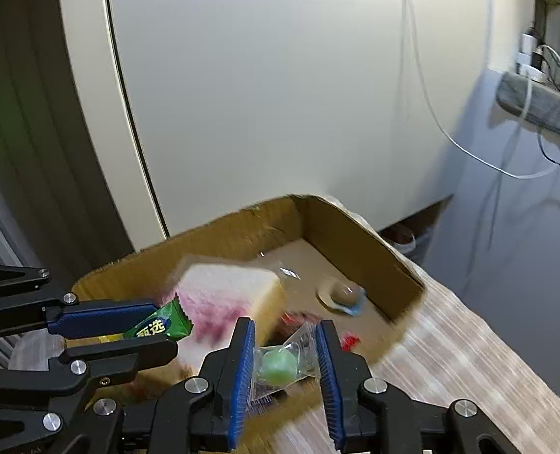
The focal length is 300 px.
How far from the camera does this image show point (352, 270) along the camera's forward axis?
28.5cm

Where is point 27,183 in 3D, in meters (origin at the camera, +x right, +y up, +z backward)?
(-0.347, 0.070, -0.307)

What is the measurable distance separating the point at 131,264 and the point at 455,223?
72.0 cm

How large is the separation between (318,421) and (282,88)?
1.045 ft

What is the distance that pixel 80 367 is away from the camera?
0.092m

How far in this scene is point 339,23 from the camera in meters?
0.289

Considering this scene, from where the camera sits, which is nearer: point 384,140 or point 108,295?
point 108,295

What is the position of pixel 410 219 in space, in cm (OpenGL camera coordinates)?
(32.6, 2.2, -71.0)

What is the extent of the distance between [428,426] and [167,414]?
0.067m

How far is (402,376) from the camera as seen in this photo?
20.9 cm

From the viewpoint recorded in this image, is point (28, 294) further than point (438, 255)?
No

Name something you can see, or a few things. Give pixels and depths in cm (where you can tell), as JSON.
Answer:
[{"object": "clear-wrapped green sweet", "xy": [277, 364]}, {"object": "wrapped bread slice", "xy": [231, 298], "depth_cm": 19.2}]

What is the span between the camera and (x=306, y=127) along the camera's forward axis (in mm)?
352

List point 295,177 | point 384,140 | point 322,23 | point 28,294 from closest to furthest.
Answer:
1. point 28,294
2. point 322,23
3. point 295,177
4. point 384,140

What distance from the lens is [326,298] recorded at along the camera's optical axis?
0.270m

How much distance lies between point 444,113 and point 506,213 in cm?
26.9

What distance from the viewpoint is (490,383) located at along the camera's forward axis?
188mm

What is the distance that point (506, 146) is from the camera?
478 millimetres
